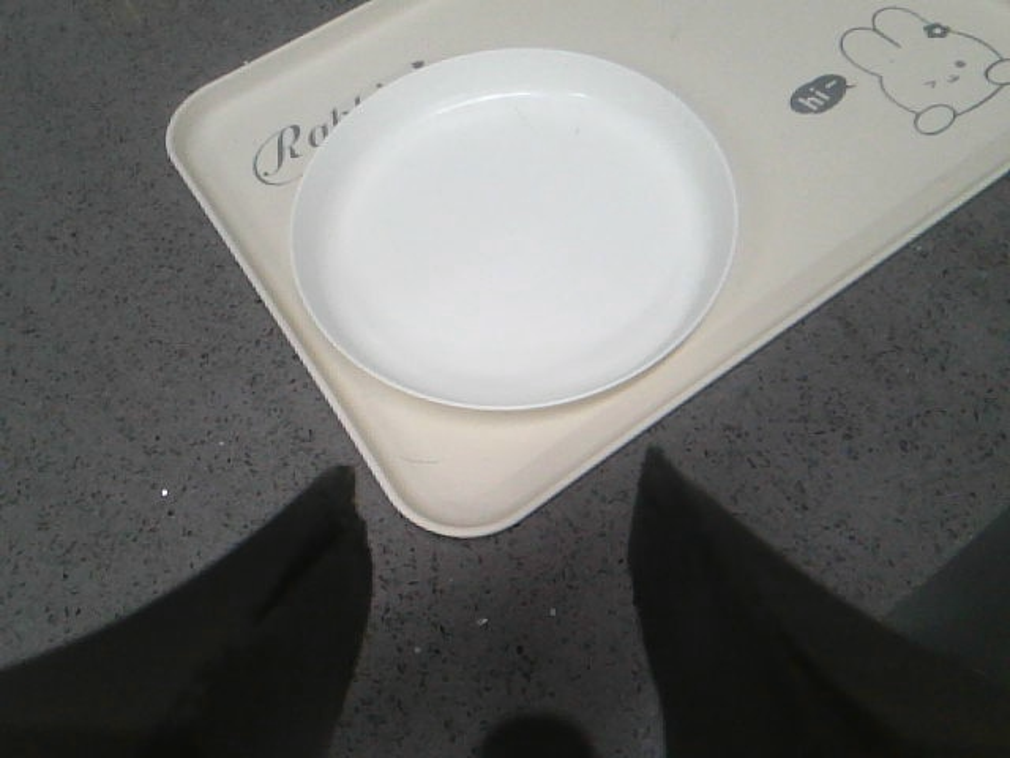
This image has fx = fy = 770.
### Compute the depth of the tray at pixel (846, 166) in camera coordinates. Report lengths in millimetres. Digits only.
341

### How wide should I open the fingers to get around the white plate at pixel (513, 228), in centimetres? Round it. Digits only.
18

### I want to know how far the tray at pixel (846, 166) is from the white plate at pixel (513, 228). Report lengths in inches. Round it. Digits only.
6

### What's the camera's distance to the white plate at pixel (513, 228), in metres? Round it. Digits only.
0.34

